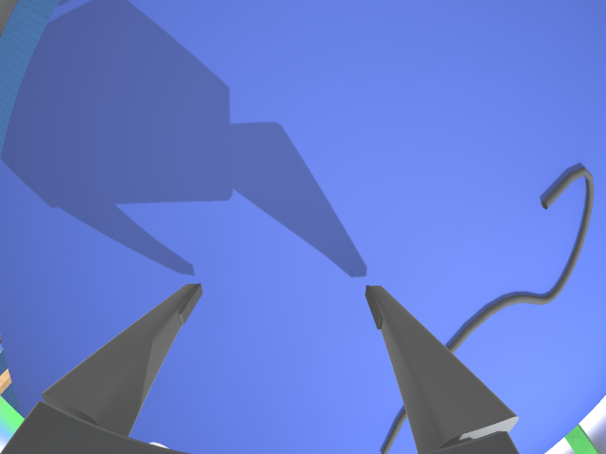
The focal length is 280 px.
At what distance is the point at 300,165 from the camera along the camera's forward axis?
119 millimetres

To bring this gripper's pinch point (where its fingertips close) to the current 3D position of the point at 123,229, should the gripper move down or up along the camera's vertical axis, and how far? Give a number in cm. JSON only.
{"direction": "up", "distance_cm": 2.8}

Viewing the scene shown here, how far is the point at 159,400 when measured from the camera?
169 millimetres

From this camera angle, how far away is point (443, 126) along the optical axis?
11.3 cm

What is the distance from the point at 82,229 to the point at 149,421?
0.591 feet

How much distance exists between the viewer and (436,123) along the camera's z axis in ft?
0.37

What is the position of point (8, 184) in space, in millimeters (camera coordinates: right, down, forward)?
(-212, -30, 119)

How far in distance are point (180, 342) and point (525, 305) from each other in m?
0.23

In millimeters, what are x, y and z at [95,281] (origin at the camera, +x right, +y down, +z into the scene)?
(-129, 34, 138)

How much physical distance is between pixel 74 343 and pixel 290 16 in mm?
262

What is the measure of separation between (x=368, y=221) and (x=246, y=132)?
0.07 meters

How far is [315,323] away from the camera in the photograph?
14.3cm

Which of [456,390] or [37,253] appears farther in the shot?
[37,253]

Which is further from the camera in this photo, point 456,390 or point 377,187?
point 377,187

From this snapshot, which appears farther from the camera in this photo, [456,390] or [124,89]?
[124,89]

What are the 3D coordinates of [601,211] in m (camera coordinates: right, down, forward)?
(0.223, -0.012, 0.123)

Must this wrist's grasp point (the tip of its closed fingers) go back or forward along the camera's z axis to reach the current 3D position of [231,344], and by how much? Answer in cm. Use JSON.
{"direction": "forward", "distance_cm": 2.1}

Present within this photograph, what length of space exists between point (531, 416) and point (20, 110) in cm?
55.0

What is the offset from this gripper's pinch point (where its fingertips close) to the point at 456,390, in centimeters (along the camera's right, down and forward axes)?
(4.9, 1.2, -7.1)

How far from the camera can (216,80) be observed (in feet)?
0.35

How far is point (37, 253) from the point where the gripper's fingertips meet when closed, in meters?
0.18

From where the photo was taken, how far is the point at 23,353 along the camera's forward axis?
170 mm

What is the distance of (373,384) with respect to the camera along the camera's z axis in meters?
0.16

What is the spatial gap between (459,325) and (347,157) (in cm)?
12.2

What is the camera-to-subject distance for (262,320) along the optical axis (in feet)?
0.47
